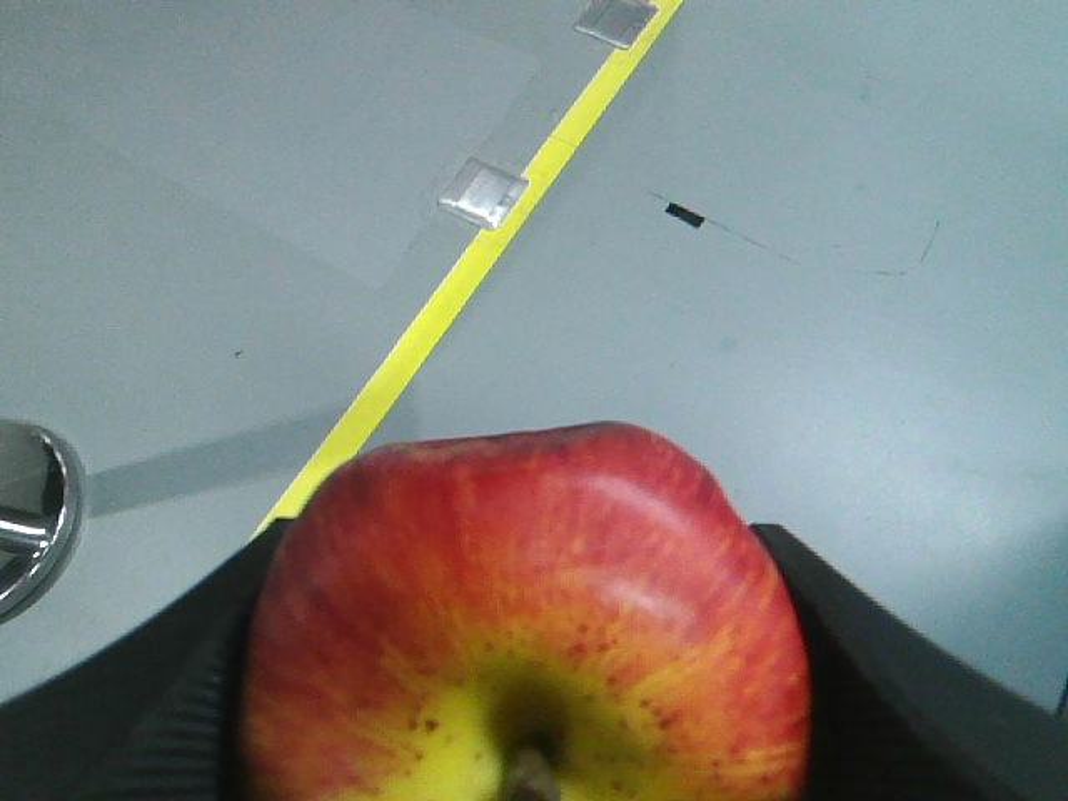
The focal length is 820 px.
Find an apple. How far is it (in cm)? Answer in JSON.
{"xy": [524, 616], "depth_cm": 8.2}
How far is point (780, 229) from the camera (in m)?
1.293
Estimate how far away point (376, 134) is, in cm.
145.1
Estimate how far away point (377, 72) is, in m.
1.513
